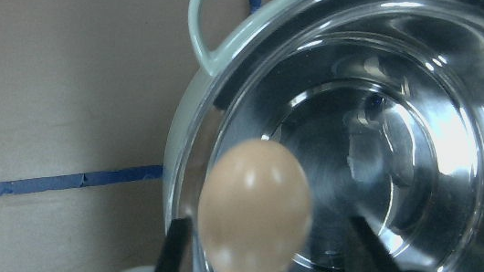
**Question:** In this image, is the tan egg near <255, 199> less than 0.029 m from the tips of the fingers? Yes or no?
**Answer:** No

